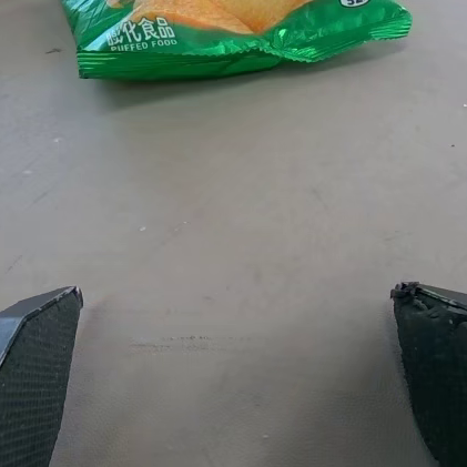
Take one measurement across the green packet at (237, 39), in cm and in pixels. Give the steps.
Real span: about 12.7 cm
Opposite edges: (75, 39), (369, 39)
Span in pixels = 369 - 75 = 294 px
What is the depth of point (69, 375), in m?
0.099
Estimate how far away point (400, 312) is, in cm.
9.7
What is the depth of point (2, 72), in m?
0.219
